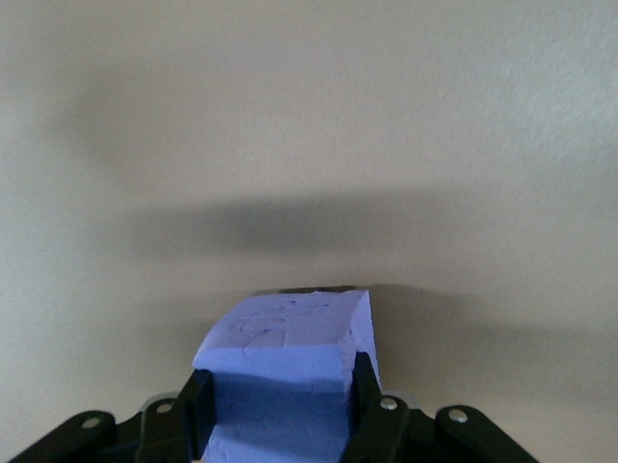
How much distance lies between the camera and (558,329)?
16.1 centimetres

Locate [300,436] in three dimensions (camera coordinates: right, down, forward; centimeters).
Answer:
(-0.4, 6.8, 12.3)

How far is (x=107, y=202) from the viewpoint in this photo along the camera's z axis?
233 millimetres

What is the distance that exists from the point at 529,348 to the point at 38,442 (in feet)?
0.60

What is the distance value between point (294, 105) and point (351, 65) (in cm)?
3.3

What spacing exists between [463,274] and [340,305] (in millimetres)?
60

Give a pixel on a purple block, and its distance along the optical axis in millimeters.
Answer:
(286, 370), 123 millimeters

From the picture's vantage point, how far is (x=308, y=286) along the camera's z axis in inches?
7.77

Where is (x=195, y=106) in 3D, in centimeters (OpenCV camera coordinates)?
(-6.2, -6.8, 20.0)

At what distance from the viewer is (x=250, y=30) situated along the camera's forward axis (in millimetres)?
183

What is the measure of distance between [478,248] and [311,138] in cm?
9.3

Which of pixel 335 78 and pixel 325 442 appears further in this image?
pixel 335 78

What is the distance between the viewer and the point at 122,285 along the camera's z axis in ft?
0.79

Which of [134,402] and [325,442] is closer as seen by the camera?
[325,442]

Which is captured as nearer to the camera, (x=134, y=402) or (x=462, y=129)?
(x=462, y=129)

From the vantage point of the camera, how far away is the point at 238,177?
0.20m

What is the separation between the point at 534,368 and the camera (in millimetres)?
167

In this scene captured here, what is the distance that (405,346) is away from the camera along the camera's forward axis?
0.18 metres
